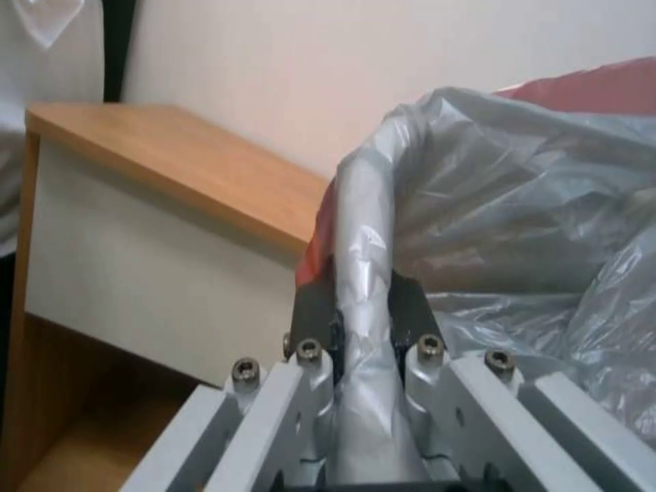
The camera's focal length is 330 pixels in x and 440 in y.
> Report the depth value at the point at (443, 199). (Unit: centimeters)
Close to 18.1 cm.
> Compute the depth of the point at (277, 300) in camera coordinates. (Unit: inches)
The depth is 14.7 in.
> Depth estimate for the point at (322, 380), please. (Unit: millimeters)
That's 100 mm.
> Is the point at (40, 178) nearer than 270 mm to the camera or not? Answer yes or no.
no
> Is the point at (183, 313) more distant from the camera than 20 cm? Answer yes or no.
yes
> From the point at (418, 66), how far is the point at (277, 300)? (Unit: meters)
They're about 0.469 m apart.
